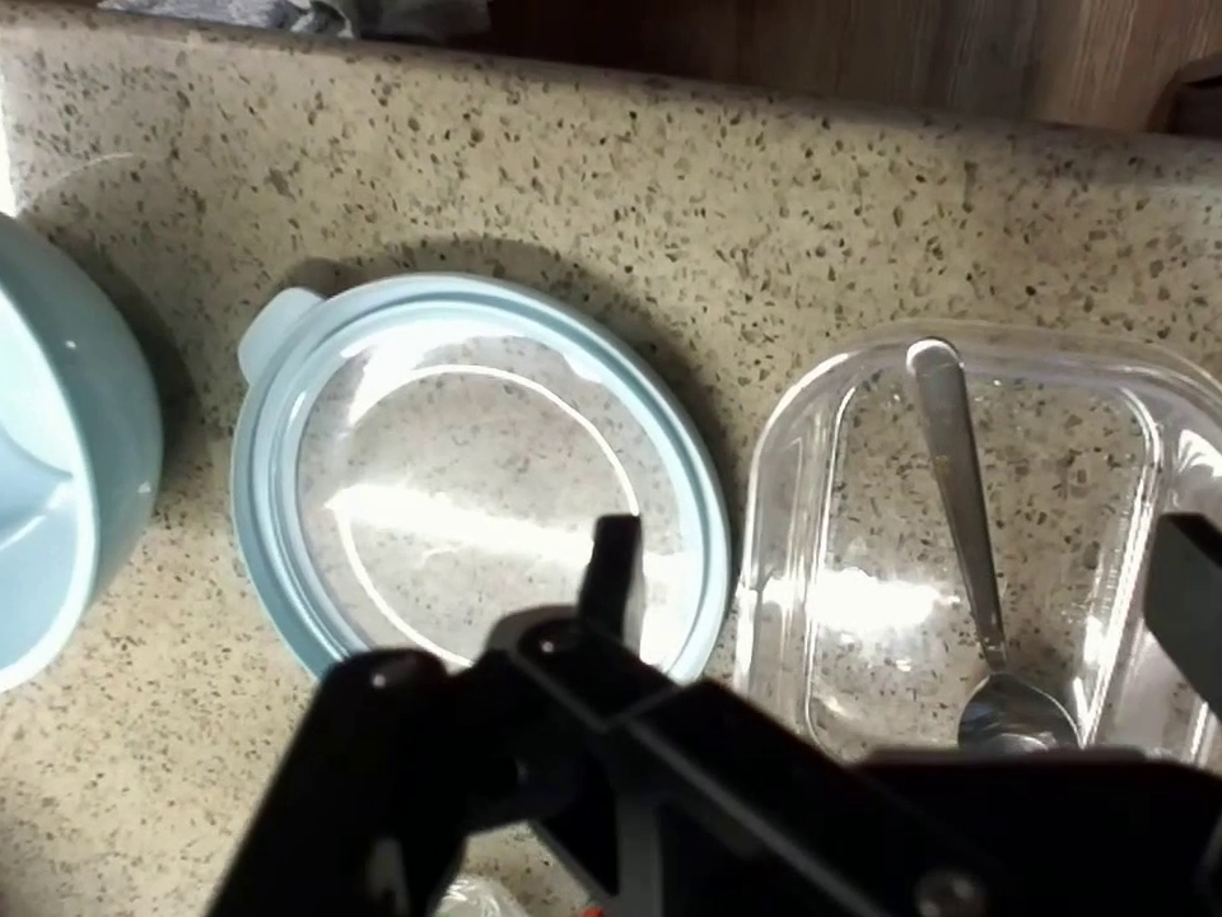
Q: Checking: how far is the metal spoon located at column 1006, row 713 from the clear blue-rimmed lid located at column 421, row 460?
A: 22.0 centimeters
